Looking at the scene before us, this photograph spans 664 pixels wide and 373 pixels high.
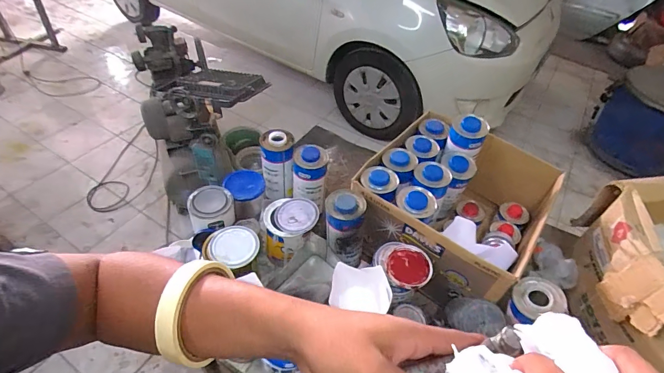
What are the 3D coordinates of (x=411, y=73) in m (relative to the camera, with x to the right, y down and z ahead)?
(0.457, -0.646, 2.083)

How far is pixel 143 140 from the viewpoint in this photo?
92.46 inches

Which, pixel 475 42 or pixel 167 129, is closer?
pixel 167 129

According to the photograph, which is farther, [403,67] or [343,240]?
[403,67]

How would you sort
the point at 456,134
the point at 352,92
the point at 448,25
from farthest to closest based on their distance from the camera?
the point at 352,92 → the point at 448,25 → the point at 456,134

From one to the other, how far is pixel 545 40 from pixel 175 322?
8.224 feet

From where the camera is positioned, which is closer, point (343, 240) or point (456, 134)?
point (343, 240)

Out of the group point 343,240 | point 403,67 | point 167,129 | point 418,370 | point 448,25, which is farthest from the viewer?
point 403,67

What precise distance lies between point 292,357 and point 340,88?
2350mm

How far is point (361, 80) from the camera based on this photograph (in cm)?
232.9

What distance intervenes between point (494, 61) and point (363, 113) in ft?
2.669

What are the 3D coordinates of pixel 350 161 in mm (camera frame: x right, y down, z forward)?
(61, -81, 1185)

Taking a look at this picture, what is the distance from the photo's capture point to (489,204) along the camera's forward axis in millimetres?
1021

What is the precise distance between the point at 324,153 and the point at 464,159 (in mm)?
339

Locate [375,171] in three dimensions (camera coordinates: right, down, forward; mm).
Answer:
(97, -34, 820)

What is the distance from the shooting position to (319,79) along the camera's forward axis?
2579 millimetres

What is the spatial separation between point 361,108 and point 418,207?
1707mm

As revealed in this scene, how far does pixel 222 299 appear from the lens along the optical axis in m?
0.298

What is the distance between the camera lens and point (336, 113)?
259.2 cm

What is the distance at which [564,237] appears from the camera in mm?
972

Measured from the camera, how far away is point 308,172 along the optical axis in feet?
2.820

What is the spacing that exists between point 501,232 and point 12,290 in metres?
0.872

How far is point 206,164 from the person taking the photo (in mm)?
1172
